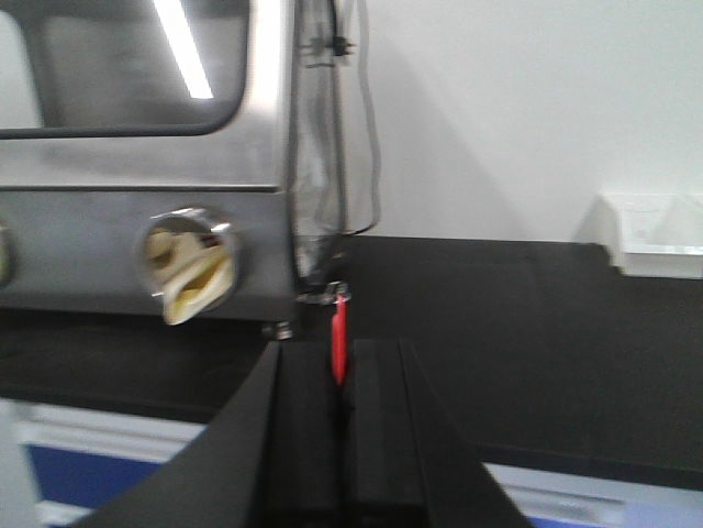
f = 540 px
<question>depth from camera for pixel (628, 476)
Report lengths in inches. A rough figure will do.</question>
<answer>21 inches</answer>
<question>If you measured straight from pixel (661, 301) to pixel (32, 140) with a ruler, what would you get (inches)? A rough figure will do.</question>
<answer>39 inches</answer>
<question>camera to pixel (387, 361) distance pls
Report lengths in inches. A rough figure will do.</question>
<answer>4 inches</answer>
